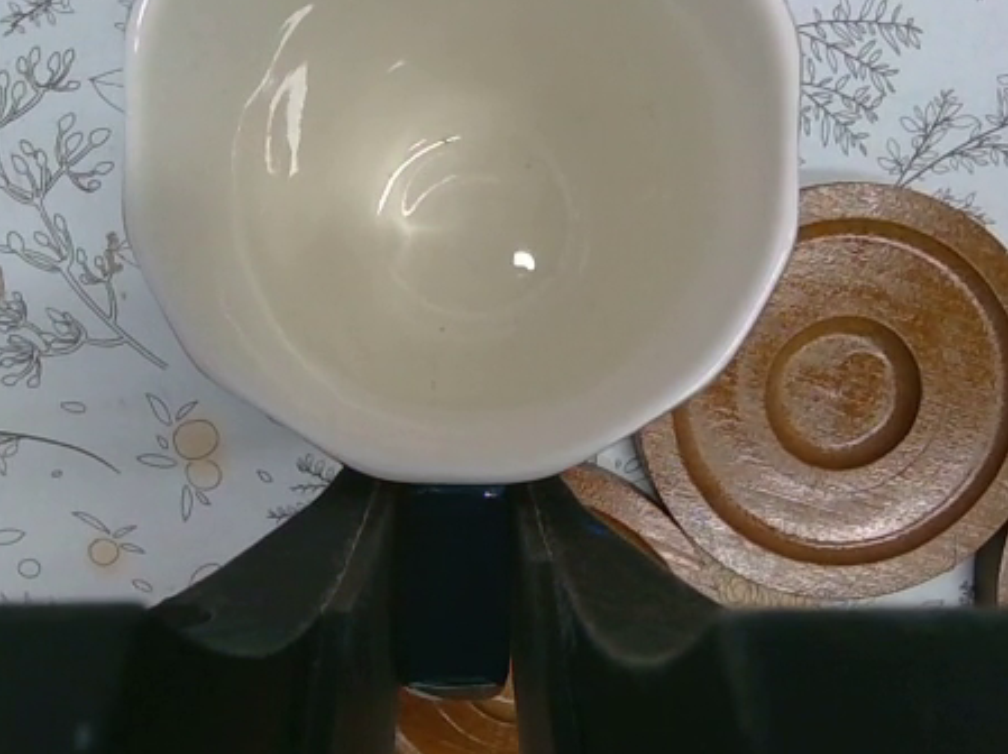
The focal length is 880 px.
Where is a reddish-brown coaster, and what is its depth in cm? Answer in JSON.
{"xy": [874, 427], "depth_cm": 23.1}
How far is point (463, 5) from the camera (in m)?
0.119
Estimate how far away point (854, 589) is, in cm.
23.2
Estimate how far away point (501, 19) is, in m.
0.119
